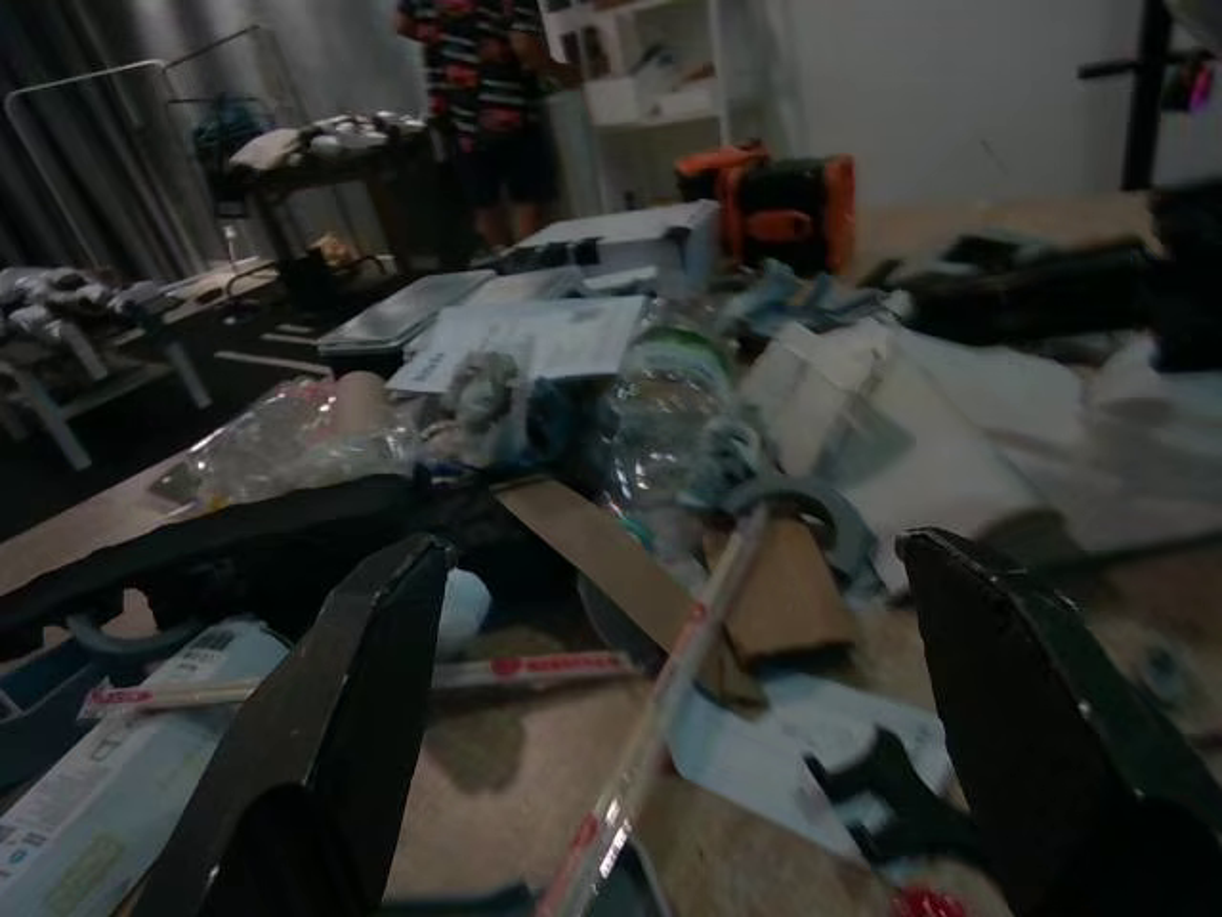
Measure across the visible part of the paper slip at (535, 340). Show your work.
Actual size ≈ 12.9 cm
Endpoints: (419, 352), (634, 330)
Apparent size = √((634 − 419)² + (352 − 330)²) = 216 px
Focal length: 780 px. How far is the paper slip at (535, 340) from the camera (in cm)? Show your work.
Depth = focal length × actual size / apparent size = 780 × 12.9 / 216 = 46.6 cm
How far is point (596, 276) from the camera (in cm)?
63.2
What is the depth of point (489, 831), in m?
0.232
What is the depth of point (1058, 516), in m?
0.274
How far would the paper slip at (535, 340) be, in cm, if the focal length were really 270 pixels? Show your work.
Depth = focal length × actual size / apparent size = 270 × 12.9 / 216 = 16.1 cm
